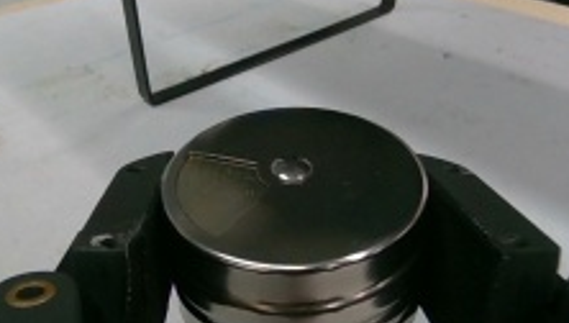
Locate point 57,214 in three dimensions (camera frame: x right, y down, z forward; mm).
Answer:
(-92, 21, 218)

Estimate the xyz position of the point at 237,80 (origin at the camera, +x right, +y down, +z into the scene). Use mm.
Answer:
(-27, -45, 313)

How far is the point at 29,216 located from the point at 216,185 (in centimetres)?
16.7

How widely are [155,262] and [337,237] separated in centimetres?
2.8

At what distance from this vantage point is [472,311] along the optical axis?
7.5 cm

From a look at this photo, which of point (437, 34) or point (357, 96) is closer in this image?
point (357, 96)

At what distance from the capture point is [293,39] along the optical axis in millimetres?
354

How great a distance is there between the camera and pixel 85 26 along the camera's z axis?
0.39 metres

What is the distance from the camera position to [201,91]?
0.30 metres

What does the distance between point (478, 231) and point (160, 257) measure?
0.04 metres

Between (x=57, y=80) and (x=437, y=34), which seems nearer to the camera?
(x=57, y=80)

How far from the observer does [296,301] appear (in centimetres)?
6.8

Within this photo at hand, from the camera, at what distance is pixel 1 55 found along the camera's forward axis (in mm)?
351

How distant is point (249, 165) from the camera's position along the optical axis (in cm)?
8.4

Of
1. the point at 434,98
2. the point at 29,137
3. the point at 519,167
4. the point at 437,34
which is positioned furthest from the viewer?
the point at 437,34

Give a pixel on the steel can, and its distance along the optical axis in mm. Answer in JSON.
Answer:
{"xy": [293, 283], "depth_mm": 67}

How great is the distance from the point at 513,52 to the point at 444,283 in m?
0.29

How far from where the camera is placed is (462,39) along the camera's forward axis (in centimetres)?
35.6
